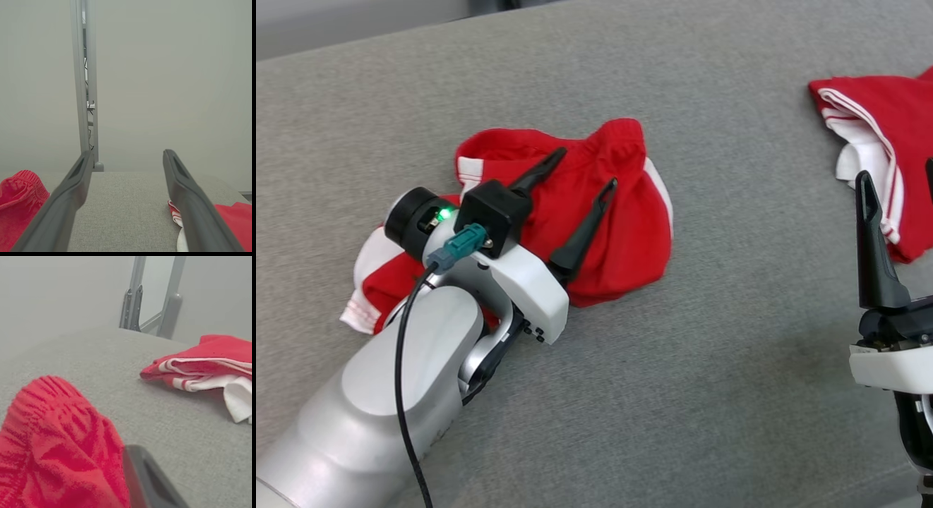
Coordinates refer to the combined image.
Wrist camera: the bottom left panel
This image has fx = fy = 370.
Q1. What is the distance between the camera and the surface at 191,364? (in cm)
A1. approx. 35.2 cm

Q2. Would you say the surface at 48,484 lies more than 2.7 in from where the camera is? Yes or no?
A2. yes

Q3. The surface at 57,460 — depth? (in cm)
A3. approx. 12.4 cm

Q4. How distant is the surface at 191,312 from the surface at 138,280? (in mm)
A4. approx. 188 mm

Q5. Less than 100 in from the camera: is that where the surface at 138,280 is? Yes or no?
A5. yes

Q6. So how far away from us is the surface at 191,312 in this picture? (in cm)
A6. approx. 112.1 cm

